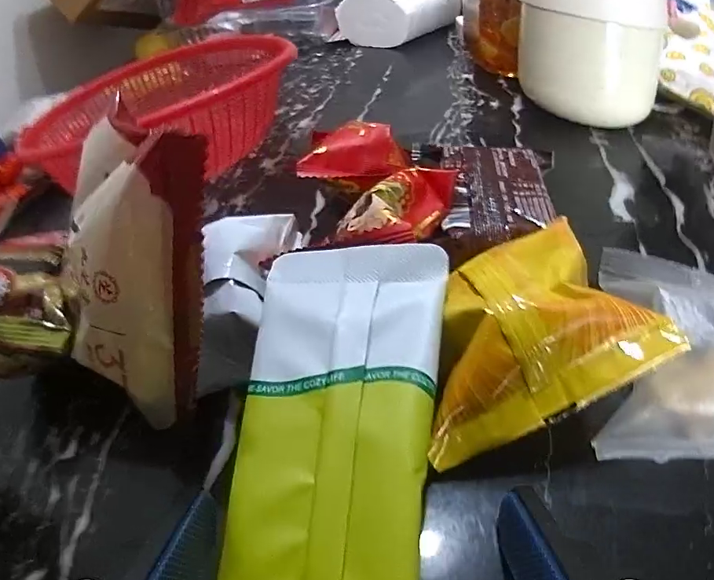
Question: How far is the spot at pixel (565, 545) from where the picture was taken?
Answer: I'd say 81 mm.

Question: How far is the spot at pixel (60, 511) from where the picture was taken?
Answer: I'd say 125 mm.

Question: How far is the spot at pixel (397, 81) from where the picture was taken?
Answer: I'd say 356 mm.

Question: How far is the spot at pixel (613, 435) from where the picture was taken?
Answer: I'd say 108 mm.

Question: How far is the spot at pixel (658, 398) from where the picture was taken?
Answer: I'd say 103 mm.

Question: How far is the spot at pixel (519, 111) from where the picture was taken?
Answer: I'd say 297 mm.

